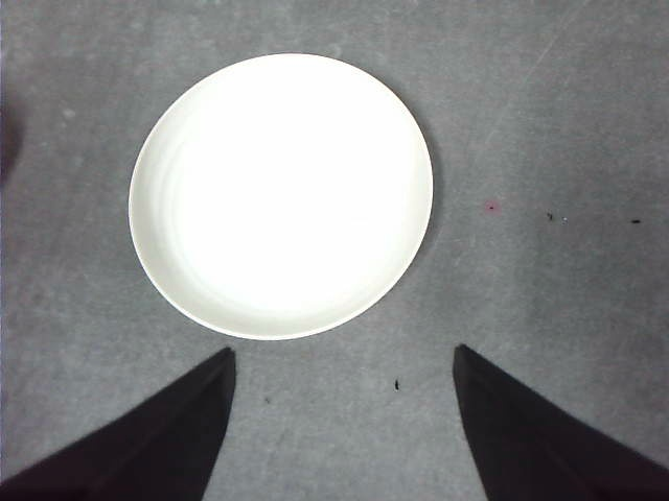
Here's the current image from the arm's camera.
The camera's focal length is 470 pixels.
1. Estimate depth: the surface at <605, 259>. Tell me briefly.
From the viewpoint of this photo, the surface at <605, 259> is 30.4 centimetres away.
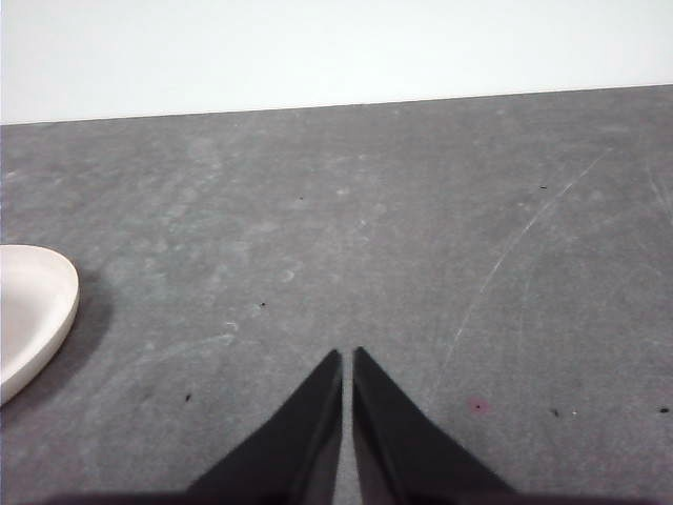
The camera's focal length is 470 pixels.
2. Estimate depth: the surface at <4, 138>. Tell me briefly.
From the viewpoint of this photo, the surface at <4, 138> is 69.5 centimetres away.
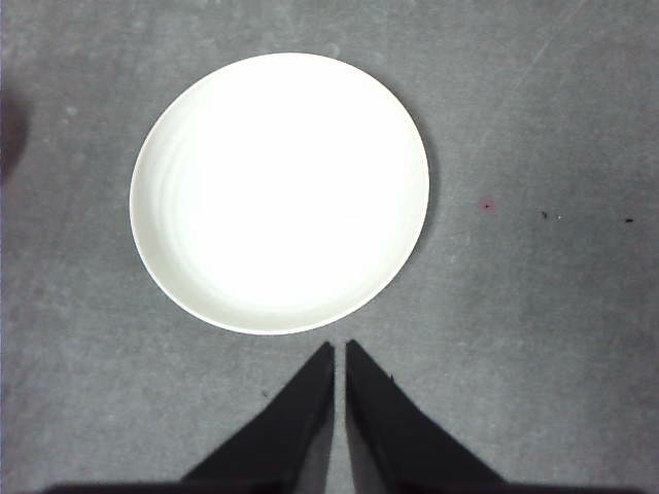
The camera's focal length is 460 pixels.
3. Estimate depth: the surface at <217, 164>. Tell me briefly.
From the viewpoint of this photo, the surface at <217, 164> is 34.6 centimetres away.
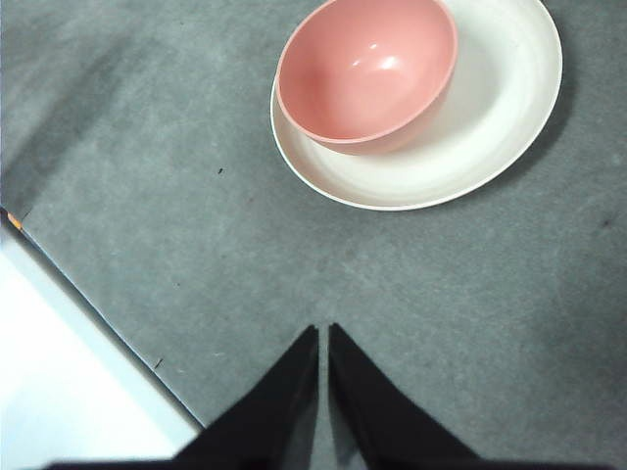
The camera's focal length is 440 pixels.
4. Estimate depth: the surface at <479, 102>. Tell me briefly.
From the viewpoint of this photo, the surface at <479, 102> is 31.2 centimetres away.
